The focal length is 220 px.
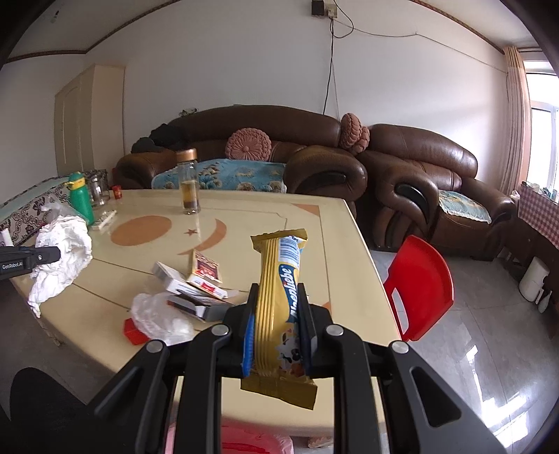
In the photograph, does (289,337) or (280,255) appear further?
(280,255)

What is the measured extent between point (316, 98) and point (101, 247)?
2.015 meters

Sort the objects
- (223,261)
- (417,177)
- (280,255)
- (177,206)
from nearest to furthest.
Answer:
(280,255) < (223,261) < (177,206) < (417,177)

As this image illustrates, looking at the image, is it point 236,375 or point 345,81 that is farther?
point 345,81

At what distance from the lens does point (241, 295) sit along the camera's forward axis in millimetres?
356

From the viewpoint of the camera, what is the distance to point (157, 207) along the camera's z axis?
2.345 feet

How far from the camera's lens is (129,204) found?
0.741 meters

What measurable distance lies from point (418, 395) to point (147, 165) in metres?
1.759

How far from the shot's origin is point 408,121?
167.3 cm

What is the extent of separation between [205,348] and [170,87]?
2675 mm

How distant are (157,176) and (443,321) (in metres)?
2.048

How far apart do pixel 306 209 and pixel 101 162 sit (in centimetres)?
268.8

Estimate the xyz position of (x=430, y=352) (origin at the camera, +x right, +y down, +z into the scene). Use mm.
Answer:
(659, 535, 640)

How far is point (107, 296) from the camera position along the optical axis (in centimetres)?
30.3

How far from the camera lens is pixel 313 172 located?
3.937 feet

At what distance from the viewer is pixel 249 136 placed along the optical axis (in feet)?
5.275

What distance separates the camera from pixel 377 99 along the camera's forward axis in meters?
1.656

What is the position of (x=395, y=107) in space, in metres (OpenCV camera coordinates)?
(1.139, -1.189, 1.646)

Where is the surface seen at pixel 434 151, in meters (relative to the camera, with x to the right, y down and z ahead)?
(1.440, -0.724, 1.531)

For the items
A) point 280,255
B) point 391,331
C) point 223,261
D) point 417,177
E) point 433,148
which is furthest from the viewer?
point 433,148

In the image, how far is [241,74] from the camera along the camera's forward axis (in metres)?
1.723

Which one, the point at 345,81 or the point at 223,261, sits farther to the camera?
the point at 345,81

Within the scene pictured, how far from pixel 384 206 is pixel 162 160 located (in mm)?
1668
